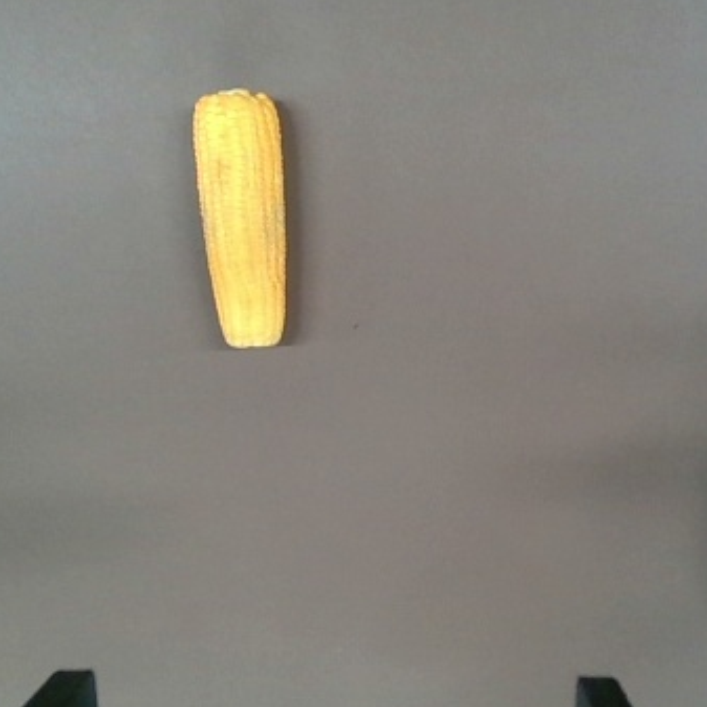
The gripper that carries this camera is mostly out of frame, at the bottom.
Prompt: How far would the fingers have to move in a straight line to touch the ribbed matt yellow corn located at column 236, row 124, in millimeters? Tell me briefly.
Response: roughly 386 millimeters

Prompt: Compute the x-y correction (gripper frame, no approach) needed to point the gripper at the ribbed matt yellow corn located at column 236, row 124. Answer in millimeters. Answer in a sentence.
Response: Shift 80 millimeters to the left and 183 millimeters up.

